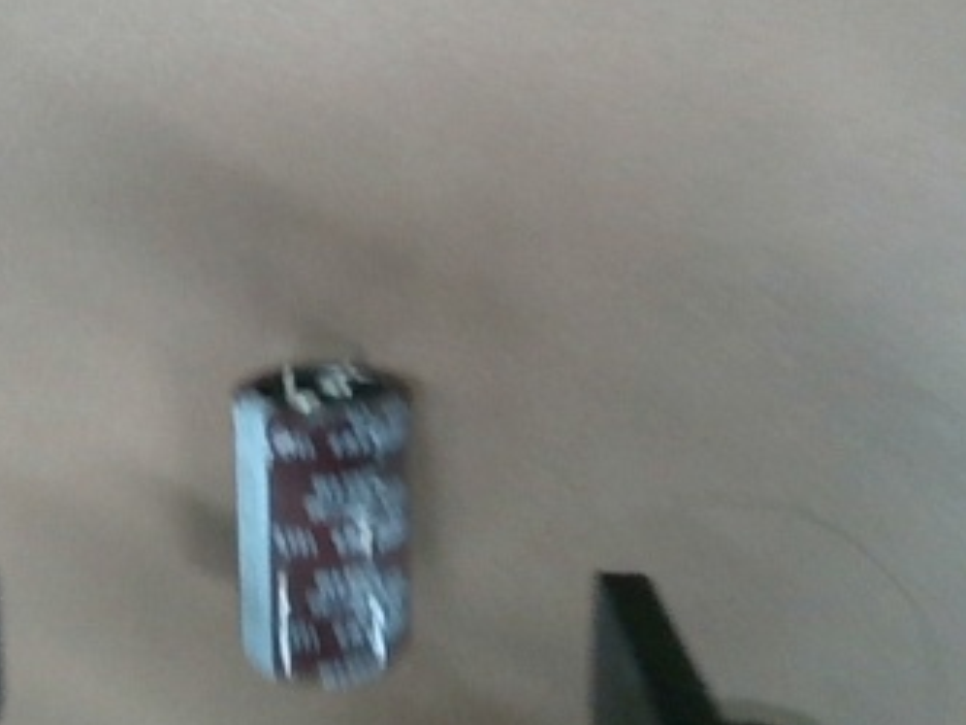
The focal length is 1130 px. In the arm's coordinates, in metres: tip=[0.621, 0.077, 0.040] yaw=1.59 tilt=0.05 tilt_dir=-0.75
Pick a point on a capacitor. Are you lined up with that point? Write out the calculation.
Capacitor: pixel (318, 429)
Going straight down, the gripper lands at: (304, 584)
Offset right in the image ≈ 0.003 m
Offset up in the image ≈ 0.025 m
Image right, in the arm's axes = (cos(yaw), sin(yaw)) = (cos(1.59), sin(1.59)) = (-0.019, 1.000)
Image up, in the arm's axes = (-sin(yaw), cos(yaw)) = (-1.000, -0.019)
Move = offset right * image right + offset up * image up = 0.003 * (-0.019, 1.000) + 0.025 * (-1.000, -0.019) = (-0.025, 0.003) m
Target = tip + move = (0.621, 0.077) + (-0.025, 0.003) = (0.596, 0.080) m
Distance to move = sqrt((-0.025)^2 + 0.003^2) = 0.025 m
Lined up (within 0.02 m)? 0.025 >= 0.02, so no
